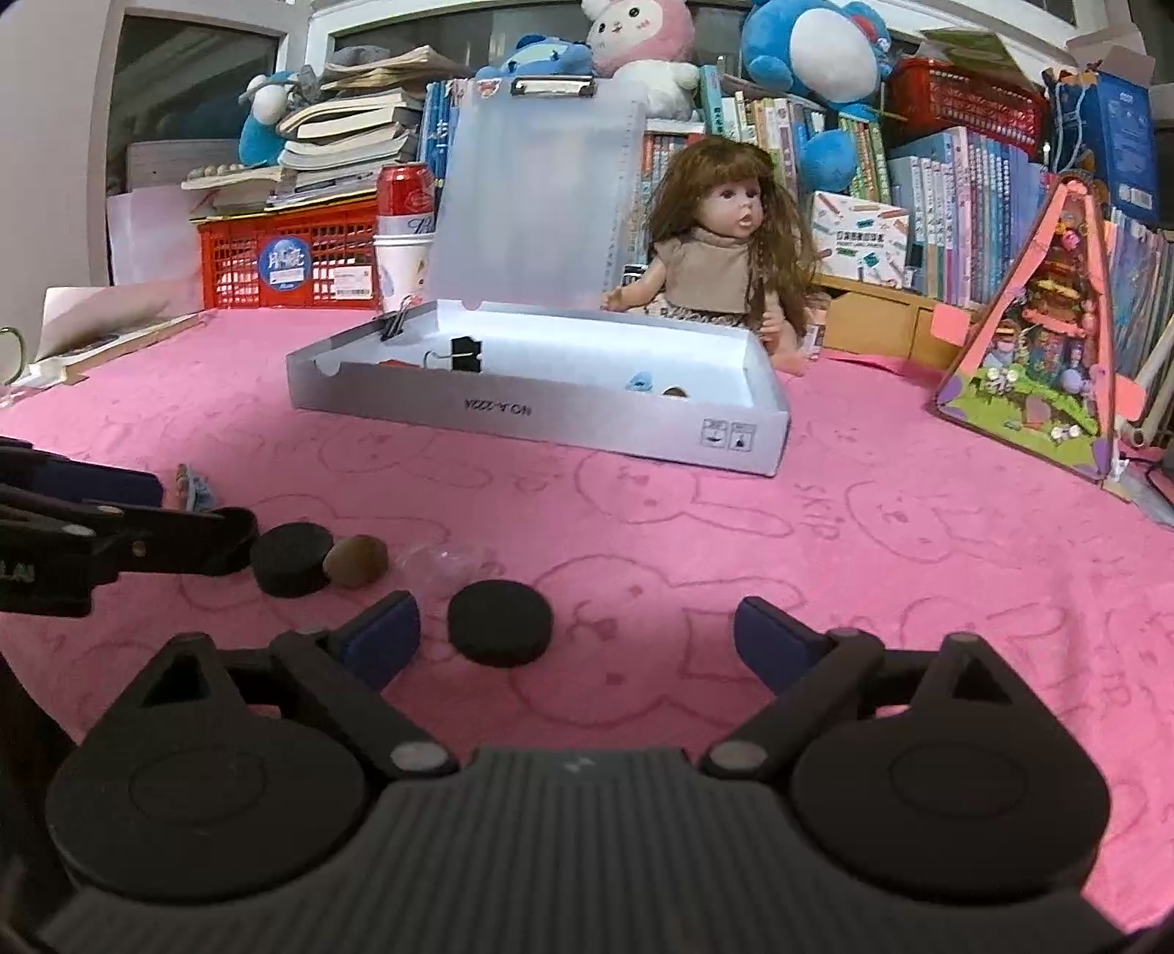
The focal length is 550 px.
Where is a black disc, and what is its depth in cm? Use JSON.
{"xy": [499, 621], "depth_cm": 15.9}
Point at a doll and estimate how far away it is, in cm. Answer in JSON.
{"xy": [731, 236], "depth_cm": 47.7}
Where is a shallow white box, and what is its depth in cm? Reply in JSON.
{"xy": [735, 412], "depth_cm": 25.9}
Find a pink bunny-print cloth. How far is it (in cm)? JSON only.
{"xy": [902, 525], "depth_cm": 23.6}
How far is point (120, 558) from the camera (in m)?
0.104
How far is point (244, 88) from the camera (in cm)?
63.7
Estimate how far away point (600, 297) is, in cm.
53.5
